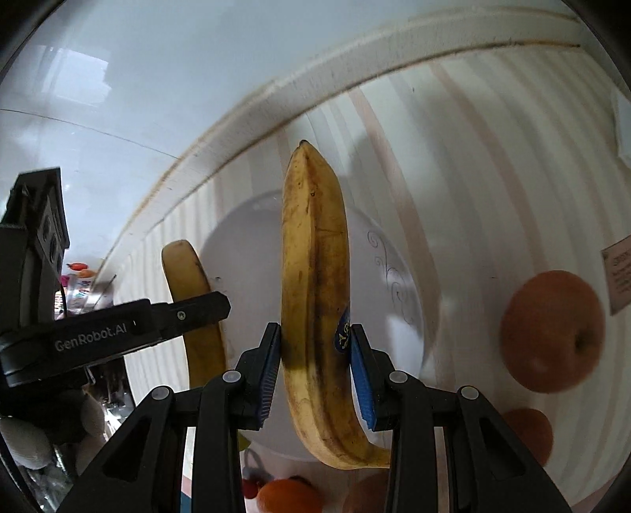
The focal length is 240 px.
Prompt: Out of pixel <402, 267> and pixel <379, 181>, which one is the farther away?
Response: Pixel <379, 181> sits farther back.

Prompt: Out of pixel <219, 68> and pixel <304, 77>, which one is the farther away?
Response: Pixel <304, 77> sits farther back.

Prompt: Out of pixel <513, 324> and pixel <307, 62>, which one is the farther away?
Response: Pixel <307, 62> sits farther back.

Prompt: Say whether pixel <444, 87> is located less than 10 inches from the camera that shot this.
Response: yes

Prompt: need distance pixel <444, 87> to pixel <307, 62>
Measure in inches.
Response: Around 4.6 inches, point to point.

